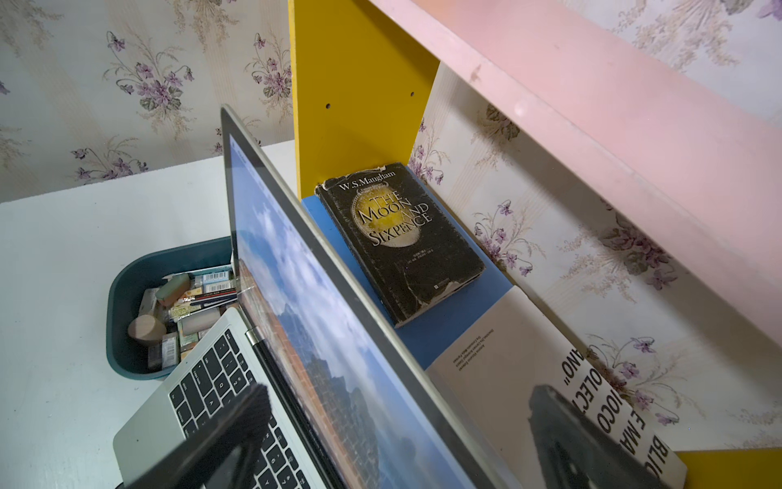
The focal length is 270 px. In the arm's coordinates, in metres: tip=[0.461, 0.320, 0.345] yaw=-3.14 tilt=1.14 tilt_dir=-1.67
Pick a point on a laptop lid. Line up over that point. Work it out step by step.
Laptop lid: pixel (392, 435)
Where the gripper would land: (365, 426)
Error right in the picture: about 0.012 m
Error up in the picture: about -0.005 m
Picture right, in the arm's axes = (cos(yaw), sin(yaw)) = (cos(-3.14), sin(-3.14)) = (-1.000, -0.002)
Picture up, in the arm's axes = (-sin(yaw), cos(yaw)) = (0.002, -1.000)
Move = error right * picture right + error up * picture up = 0.012 * (-1.000, -0.002) + (-0.005) * (0.002, -1.000) = (-0.012, 0.005) m
New position = tip + move = (0.461, 0.320) + (-0.012, 0.005) = (0.449, 0.325) m
Distance to move = sqrt((-0.012)^2 + 0.005^2) = 0.013 m
Lined up before the move (within 0.02 m)? 0.013 < 0.02, so yes
